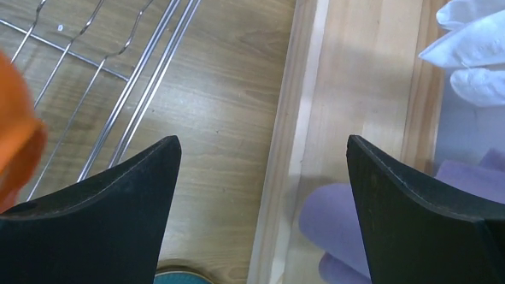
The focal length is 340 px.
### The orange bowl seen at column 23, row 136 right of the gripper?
no

